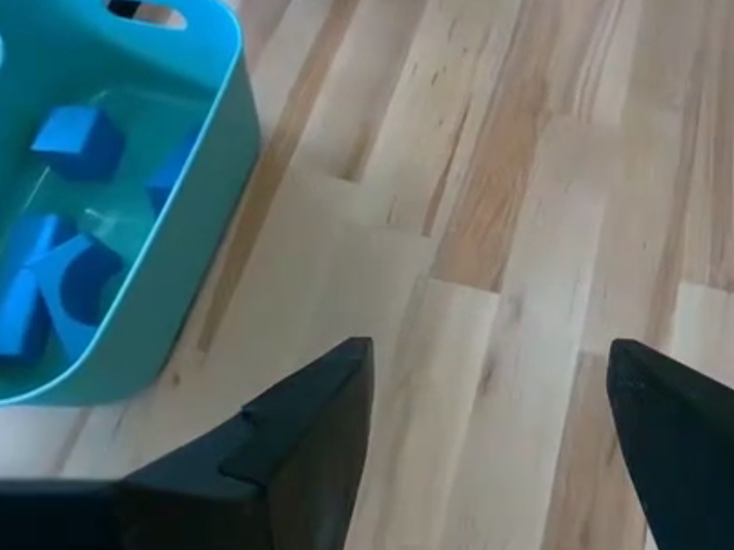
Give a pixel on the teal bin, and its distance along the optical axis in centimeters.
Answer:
[208, 206], 29.2 centimeters

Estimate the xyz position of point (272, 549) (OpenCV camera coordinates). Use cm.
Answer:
(-0.9, 2.8, 6.3)

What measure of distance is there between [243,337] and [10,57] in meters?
0.191

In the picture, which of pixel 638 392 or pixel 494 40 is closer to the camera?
pixel 638 392

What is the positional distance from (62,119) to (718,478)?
353 mm

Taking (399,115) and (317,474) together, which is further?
(399,115)

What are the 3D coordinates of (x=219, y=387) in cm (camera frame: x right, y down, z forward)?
(-7.0, 5.4, 30.0)

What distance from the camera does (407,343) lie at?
29.2cm

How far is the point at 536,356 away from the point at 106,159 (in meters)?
0.253

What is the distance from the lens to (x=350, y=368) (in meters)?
0.091

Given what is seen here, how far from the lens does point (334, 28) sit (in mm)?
374

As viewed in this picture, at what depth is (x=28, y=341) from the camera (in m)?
0.305

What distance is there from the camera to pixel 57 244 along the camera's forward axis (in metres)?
0.320

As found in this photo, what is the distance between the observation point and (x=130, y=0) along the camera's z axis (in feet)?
1.139

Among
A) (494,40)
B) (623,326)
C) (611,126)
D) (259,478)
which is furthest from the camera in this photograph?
(494,40)

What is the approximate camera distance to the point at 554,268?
294 mm

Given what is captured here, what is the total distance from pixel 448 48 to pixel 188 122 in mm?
160

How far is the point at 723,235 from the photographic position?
286 millimetres
